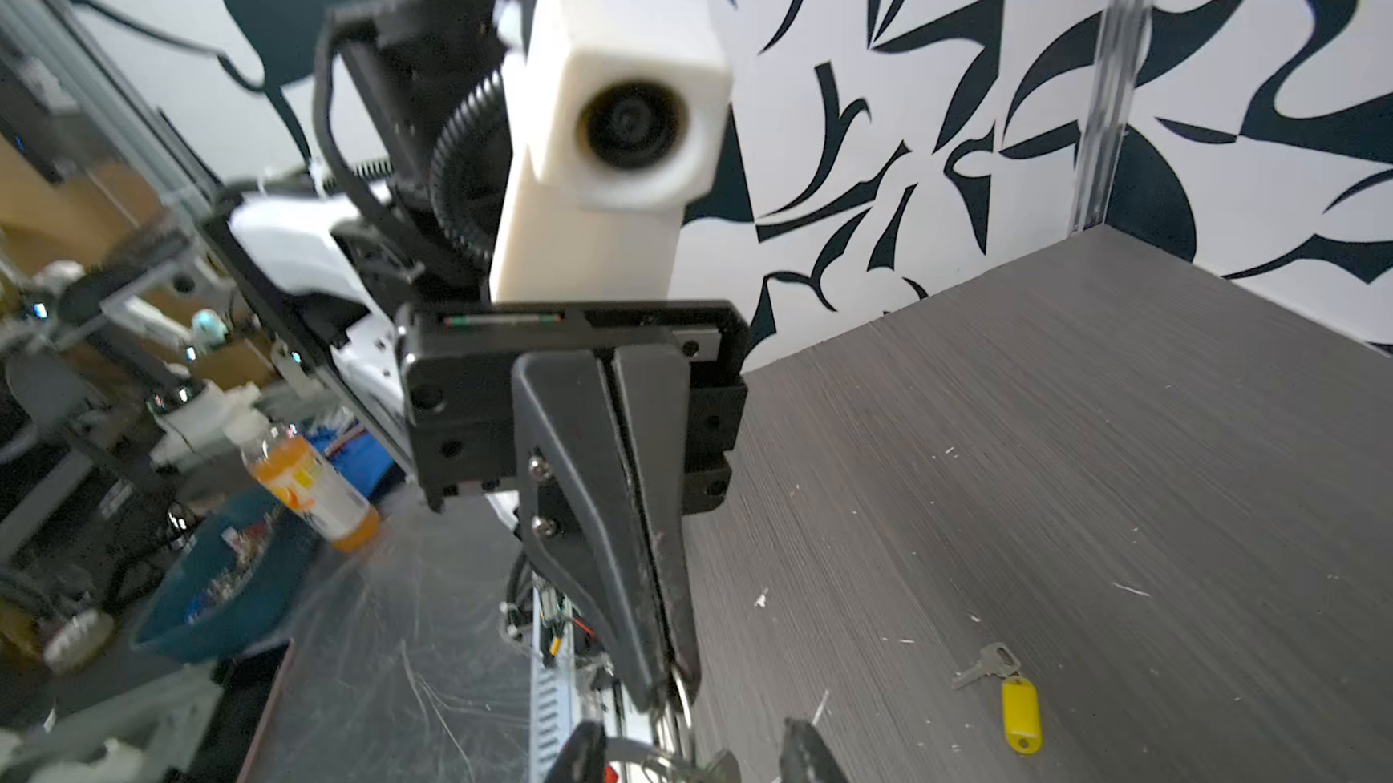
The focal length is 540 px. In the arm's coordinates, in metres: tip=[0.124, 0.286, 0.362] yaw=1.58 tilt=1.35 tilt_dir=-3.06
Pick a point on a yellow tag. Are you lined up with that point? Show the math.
Yellow tag: at (1014, 704)
Going straight down, the gripper lands: below the picture
Error right in the picture ≈ 0.141 m
Error up in the picture ≈ 0.138 m
Picture right, in the arm's axes = (cos(yaw), sin(yaw)) = (cos(1.58), sin(1.58)) = (-0.009, 1.000)
Picture up, in the arm's axes = (-sin(yaw), cos(yaw)) = (-1.000, -0.009)
Move = error right × picture right + error up × picture up = 0.141 × (-0.009, 1.000) + 0.138 × (-1.000, -0.009) = (-0.139, 0.140) m
New position = tip + move = (0.124, 0.286) + (-0.139, 0.140) = (-0.015, 0.426) m
Length of the move = √((-0.139)² + 0.140²) = 0.197 m
Lined up (within 0.02 m)? 0.197 ≥ 0.02, so no
